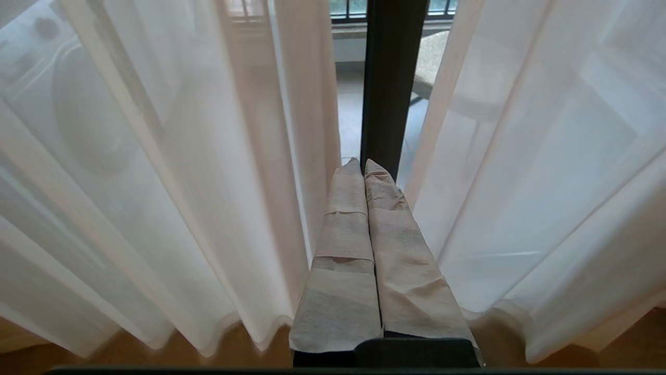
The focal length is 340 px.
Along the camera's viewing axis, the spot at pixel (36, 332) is 952 mm out.
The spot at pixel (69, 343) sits 1036 mm from the camera.
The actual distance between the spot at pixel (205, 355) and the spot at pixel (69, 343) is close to 427 mm.
